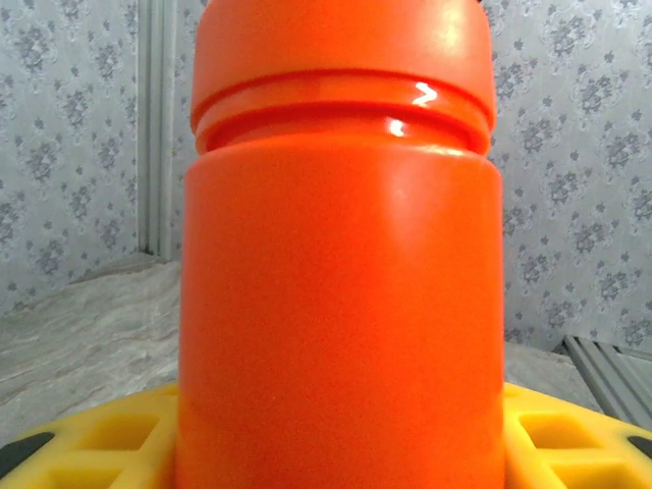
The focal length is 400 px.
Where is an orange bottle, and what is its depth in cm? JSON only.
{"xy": [340, 348], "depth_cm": 4.7}
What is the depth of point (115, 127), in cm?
60.7
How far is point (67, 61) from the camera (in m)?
0.503
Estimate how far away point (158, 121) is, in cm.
65.6
